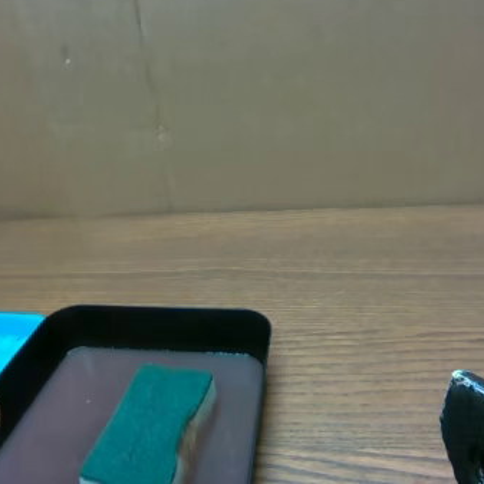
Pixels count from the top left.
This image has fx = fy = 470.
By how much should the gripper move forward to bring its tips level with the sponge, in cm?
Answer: 12.2 centimetres
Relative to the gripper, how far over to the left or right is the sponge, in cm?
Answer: left 4.2 centimetres
